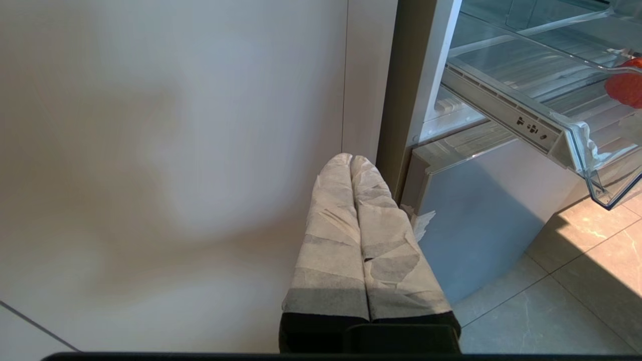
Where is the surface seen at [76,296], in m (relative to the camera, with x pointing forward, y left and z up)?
(0.434, 0.313, -0.153)

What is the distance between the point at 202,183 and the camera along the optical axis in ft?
1.327

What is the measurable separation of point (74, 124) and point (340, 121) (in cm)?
28.8

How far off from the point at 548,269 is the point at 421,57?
1.195 meters

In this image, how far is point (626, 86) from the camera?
0.485 meters

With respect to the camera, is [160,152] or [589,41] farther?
[589,41]

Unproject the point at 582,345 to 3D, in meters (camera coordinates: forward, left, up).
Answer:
(1.030, -0.843, -0.524)

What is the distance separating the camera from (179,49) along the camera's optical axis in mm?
294

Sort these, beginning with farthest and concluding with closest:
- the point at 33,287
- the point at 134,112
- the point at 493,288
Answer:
the point at 493,288, the point at 33,287, the point at 134,112

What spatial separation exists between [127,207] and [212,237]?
13.0 cm

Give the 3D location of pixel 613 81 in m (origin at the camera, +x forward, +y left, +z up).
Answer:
(0.503, -0.456, 0.150)

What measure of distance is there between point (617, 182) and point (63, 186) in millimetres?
592

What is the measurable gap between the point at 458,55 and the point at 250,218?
402mm

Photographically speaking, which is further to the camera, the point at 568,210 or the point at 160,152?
the point at 568,210

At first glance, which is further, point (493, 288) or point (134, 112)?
point (493, 288)

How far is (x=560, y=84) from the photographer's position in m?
0.539

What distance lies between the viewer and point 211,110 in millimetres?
347

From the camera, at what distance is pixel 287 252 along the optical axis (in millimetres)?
592

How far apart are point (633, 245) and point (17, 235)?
1835 millimetres

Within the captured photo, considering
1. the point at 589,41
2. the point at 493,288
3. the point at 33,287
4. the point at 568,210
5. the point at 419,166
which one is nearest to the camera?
the point at 33,287

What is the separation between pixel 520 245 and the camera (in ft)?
3.337

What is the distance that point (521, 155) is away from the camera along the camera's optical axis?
581mm

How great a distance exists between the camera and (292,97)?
14.98 inches
